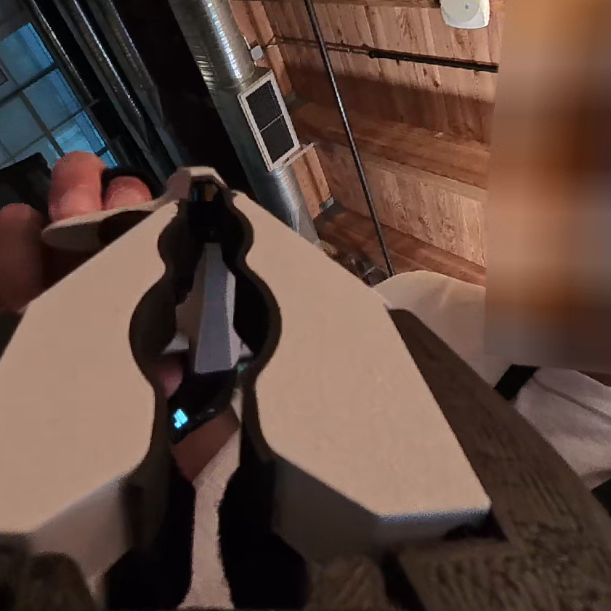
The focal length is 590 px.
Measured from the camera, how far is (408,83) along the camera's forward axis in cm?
395.0

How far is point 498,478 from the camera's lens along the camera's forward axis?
76 mm

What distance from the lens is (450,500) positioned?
0.072 metres

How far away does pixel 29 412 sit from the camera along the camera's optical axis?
0.074m

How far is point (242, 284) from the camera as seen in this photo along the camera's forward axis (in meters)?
0.105

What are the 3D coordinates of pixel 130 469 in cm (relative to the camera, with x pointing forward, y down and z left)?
(6.9, 1.9, 2.1)

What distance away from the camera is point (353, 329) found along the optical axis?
0.095 m

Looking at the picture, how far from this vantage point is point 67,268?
0.712ft

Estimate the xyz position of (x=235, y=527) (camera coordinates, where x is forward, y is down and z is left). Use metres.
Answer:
(0.351, 0.127, 0.044)

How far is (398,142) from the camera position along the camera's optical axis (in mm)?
4202

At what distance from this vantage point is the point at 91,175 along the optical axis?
0.694ft
